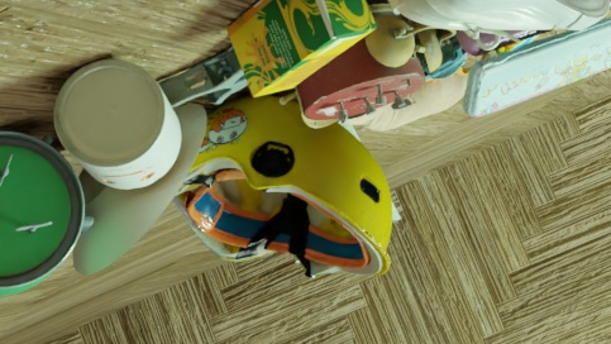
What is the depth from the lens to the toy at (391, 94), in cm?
129.3
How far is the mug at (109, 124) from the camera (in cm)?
87.4
